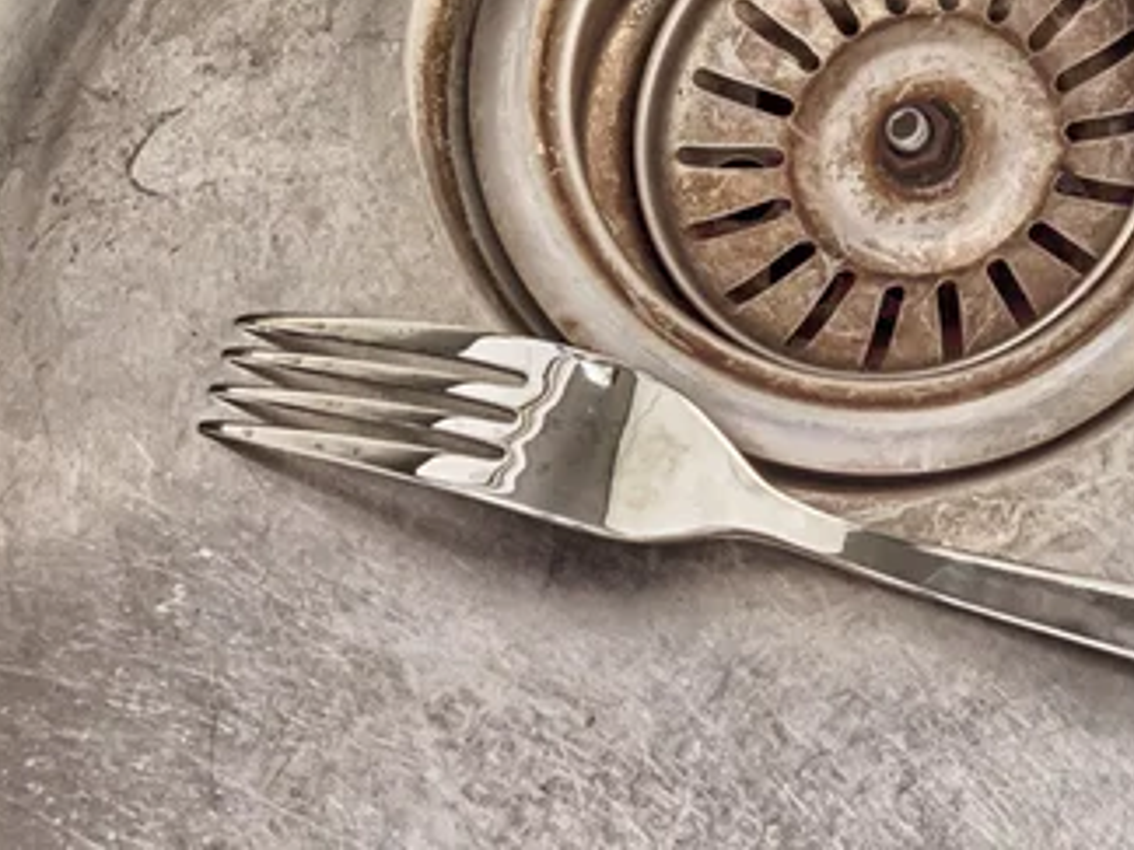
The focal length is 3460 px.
A gripper closing on the fork tine located at <404, 341> needs an opening of about 4 mm.
The silver fork located at <715, 494> sits 435 mm from the camera.
Lengthwise, the fork tine located at <404, 341> comes in at around 42 mm.
As the crow flies, the fork tine located at <404, 341> to the silver fork located at <715, 494> is 45 mm.
